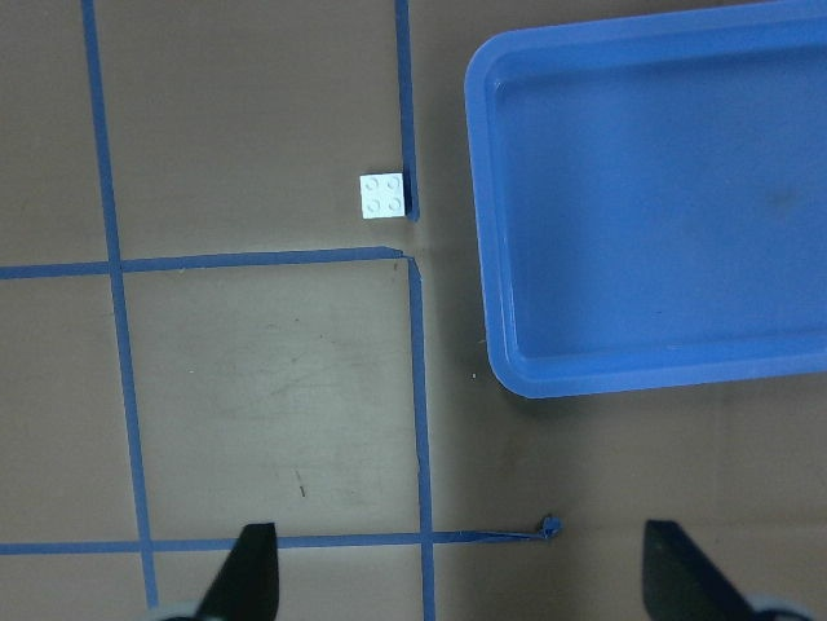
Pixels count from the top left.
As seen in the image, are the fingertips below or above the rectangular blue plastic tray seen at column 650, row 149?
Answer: The fingertips appear below the rectangular blue plastic tray seen at column 650, row 149 in the image.
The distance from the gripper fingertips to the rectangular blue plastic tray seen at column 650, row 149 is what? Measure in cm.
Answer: My estimate: 38.4 centimetres.
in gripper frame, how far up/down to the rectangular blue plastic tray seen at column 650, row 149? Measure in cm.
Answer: It's 14.7 centimetres up in the gripper's frame.
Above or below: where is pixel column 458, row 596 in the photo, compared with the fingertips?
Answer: Pixel column 458, row 596 appears below the fingertips in the photo.
